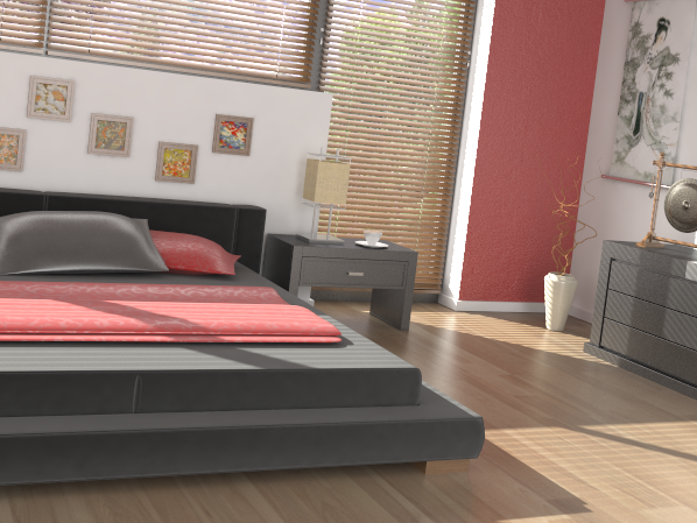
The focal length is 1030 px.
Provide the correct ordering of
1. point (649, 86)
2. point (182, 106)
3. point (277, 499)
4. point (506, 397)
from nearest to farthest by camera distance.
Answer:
point (277, 499), point (506, 397), point (182, 106), point (649, 86)

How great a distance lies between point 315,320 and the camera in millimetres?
3754

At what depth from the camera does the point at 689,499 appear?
3.35 metres

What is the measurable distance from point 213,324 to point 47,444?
32.6 inches

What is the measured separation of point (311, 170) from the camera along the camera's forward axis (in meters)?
5.38

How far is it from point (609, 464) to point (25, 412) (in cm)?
195

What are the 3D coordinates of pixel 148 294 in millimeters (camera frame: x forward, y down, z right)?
(4014, 120, -755)

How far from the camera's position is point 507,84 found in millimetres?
6116

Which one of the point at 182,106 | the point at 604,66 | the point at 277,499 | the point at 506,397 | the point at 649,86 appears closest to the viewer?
the point at 277,499

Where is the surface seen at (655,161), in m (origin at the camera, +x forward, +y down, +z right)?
(5.24, -0.52, 1.59)

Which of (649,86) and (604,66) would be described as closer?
(649,86)

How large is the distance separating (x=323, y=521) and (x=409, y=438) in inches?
18.8

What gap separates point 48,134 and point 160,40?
2.68ft

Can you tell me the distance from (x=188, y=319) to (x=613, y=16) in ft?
12.6

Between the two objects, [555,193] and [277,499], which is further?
[555,193]

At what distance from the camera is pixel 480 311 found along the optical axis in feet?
20.7

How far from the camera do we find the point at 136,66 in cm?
545

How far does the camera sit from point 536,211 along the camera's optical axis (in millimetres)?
6359

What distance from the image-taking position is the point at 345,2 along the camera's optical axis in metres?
5.82

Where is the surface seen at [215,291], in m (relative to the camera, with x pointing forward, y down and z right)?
(4.16, 0.12, -0.52)

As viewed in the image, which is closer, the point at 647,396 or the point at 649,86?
the point at 647,396

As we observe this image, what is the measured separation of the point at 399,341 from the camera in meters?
5.22

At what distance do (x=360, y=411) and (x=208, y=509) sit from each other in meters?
0.61
